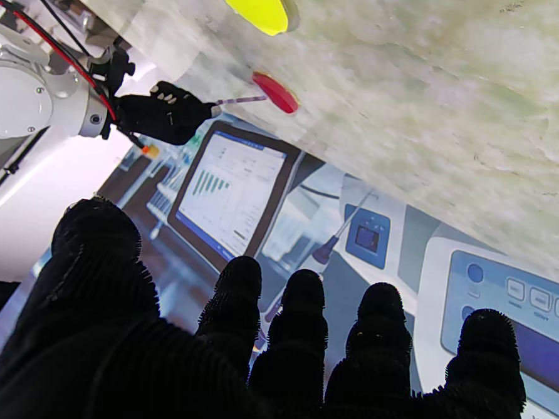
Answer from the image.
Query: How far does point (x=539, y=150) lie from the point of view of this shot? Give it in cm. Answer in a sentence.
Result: In this image, the depth of point (x=539, y=150) is roughly 24.3 cm.
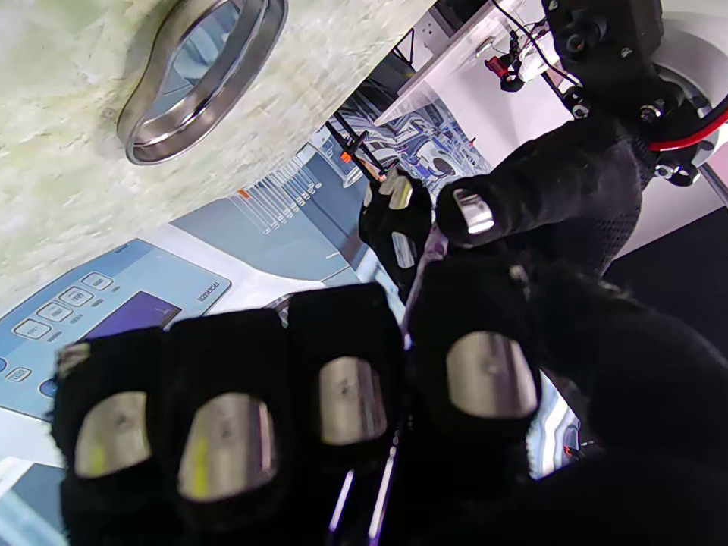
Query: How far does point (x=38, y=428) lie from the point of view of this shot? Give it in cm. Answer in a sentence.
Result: In this image, the depth of point (x=38, y=428) is roughly 43.6 cm.
